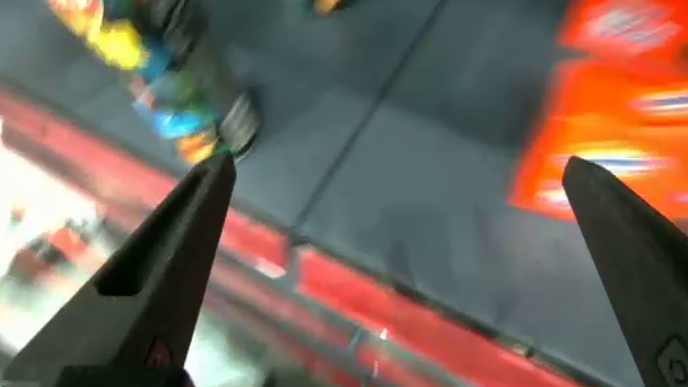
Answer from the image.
please estimate depth for the point at (468,360)
[1] 16.6 centimetres
[2] 72.2 centimetres
[3] 44.3 centimetres
[4] 27.1 centimetres
Answer:
[4]
Which one's further back, the point at (468,0) or the point at (166,63)?
[1] the point at (166,63)
[2] the point at (468,0)
Answer:
[2]
Figure out whether the point at (415,225) or the point at (463,62) is nearer the camera.
[1] the point at (463,62)
[2] the point at (415,225)
Answer:
[2]
